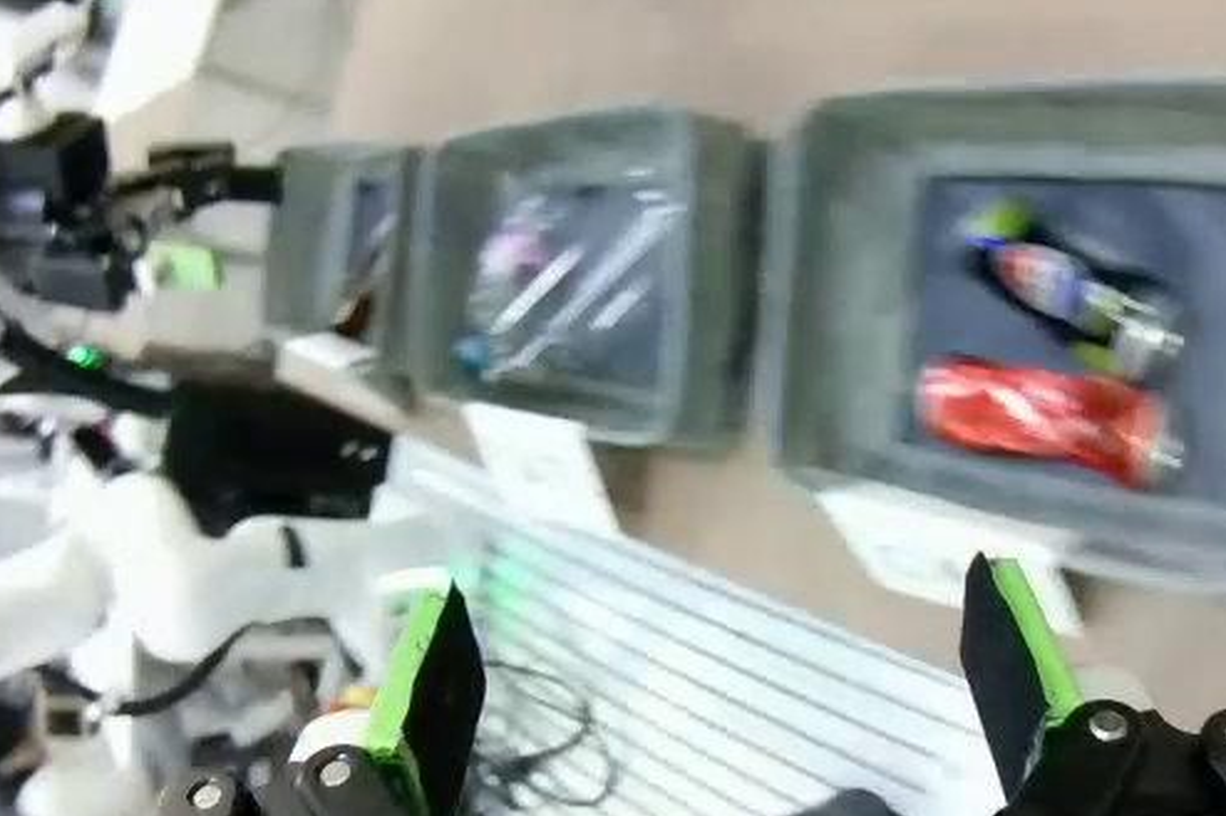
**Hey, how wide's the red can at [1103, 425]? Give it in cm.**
4.5

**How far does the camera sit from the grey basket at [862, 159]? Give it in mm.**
531

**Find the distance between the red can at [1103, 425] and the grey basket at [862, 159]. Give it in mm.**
218

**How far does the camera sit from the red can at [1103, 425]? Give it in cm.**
41.8

